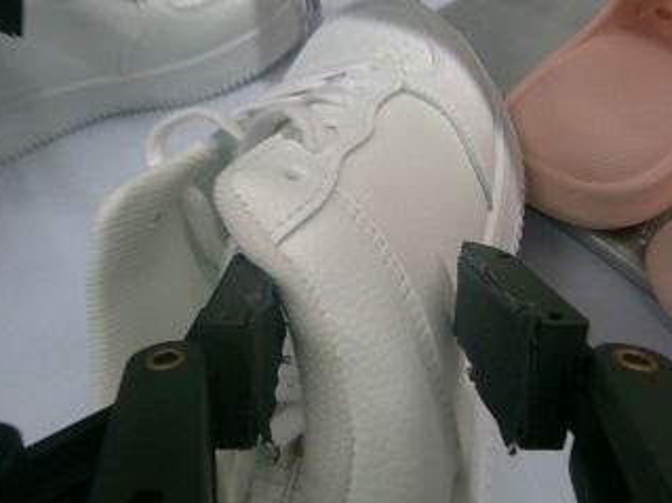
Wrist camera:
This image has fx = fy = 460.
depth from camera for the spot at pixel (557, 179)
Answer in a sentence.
The spot at pixel (557, 179) lies at roughly 189 mm from the camera.
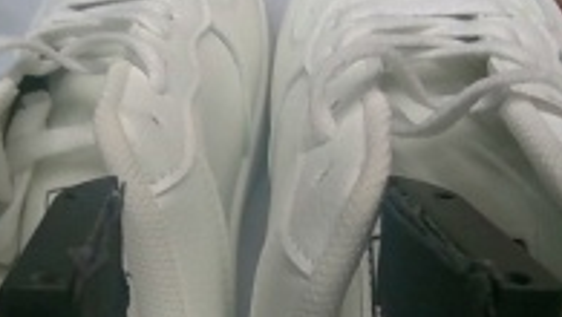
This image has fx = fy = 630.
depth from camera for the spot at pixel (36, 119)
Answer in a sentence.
The spot at pixel (36, 119) lies at roughly 177 mm from the camera.
